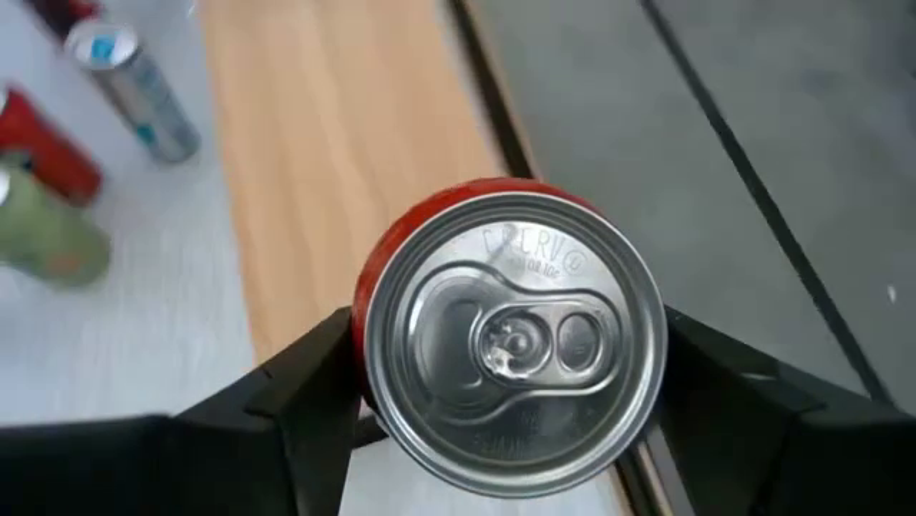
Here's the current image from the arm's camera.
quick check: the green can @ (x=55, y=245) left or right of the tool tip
left
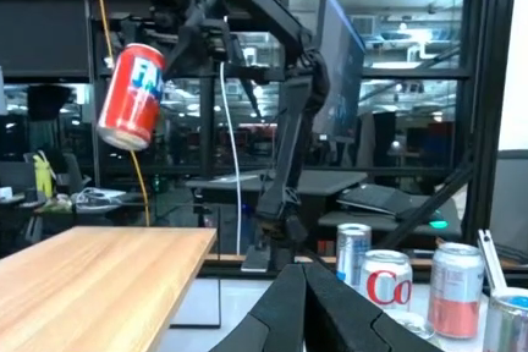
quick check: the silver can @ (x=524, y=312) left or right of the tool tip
right
